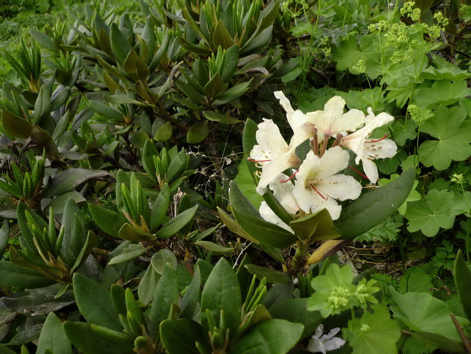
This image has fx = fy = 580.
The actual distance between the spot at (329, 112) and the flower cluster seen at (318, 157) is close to 4 centimeters.
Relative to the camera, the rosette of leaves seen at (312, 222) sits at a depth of 54 centimeters.
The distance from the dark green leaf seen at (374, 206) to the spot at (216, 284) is 17 centimeters.
